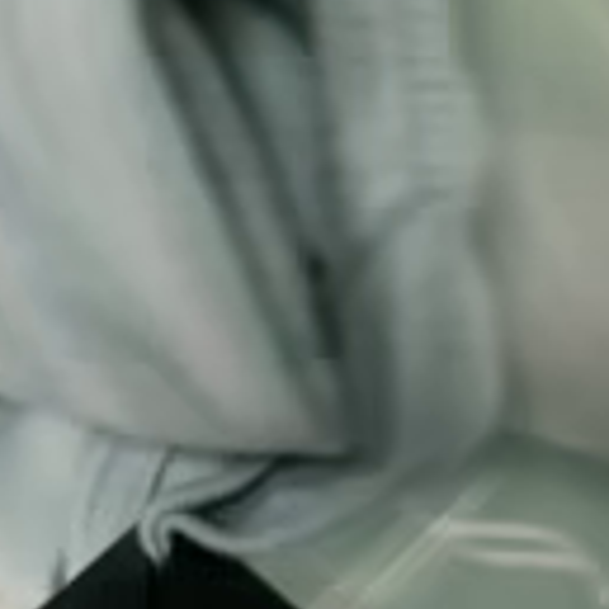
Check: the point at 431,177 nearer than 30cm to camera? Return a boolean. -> True
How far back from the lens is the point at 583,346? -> 14.4cm
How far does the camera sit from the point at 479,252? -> 14.6cm
